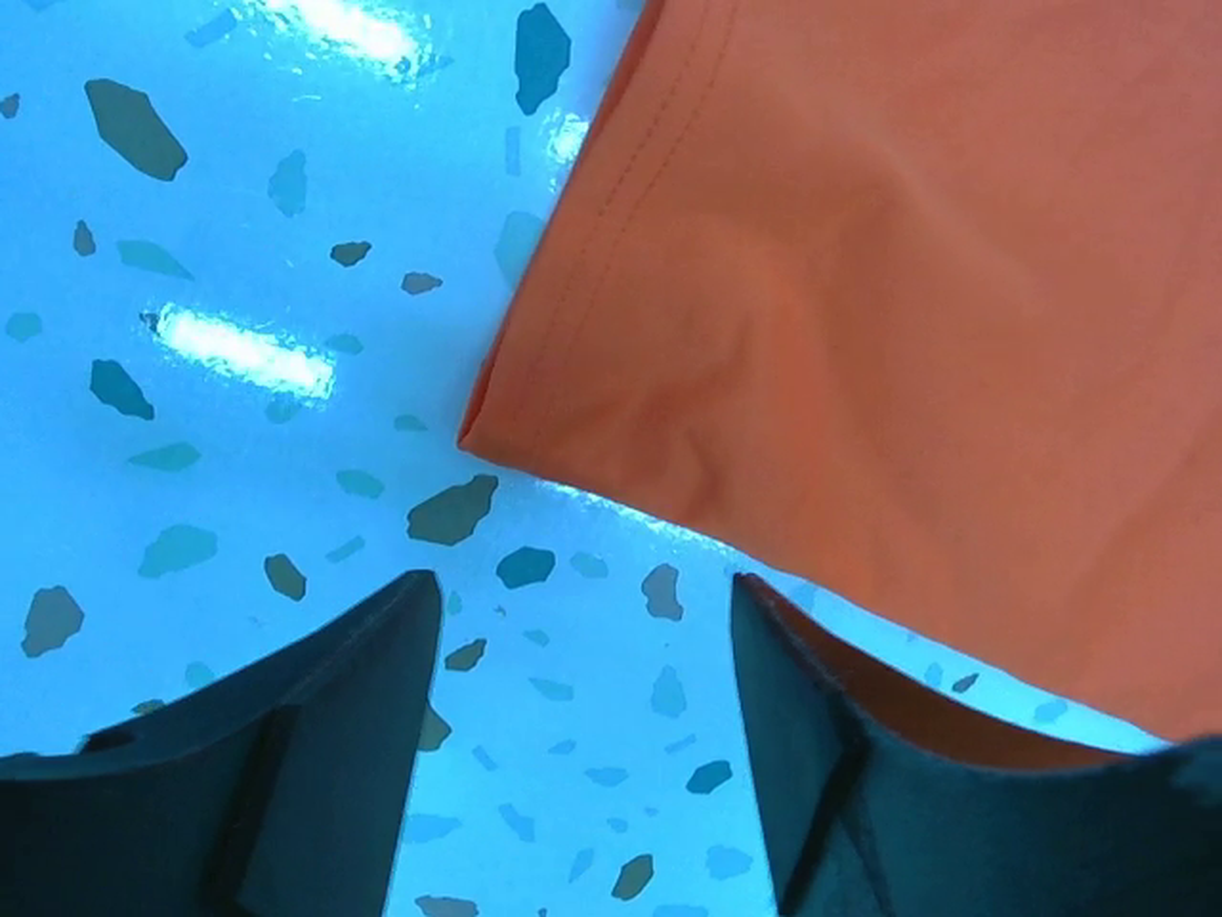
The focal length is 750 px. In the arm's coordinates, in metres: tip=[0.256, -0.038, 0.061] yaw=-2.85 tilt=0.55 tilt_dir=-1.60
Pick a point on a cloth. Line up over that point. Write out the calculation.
Cloth: at (867, 306)
Going straight down, the gripper lands at: (552, 494)
Offset right in the image ≈ 0.085 m
Offset up in the image ≈ 0.047 m
Image right, in the arm's axes = (cos(yaw), sin(yaw)) = (cos(-2.85), sin(-2.85)) = (-0.958, -0.287)
Image up, in the arm's axes = (-sin(yaw), cos(yaw)) = (0.287, -0.958)
Move = offset right * image right + offset up * image up = 0.085 * (-0.958, -0.287) + 0.047 * (0.287, -0.958) = (-0.068, -0.069) m
Target = tip + move = (0.256, -0.038) + (-0.068, -0.069) = (0.188, -0.107) m
Length of the move = sqrt((-0.068)^2 + (-0.069)^2) = 0.097 m
Lined up before moving (within 0.02 m)? 0.097 >= 0.02, so no
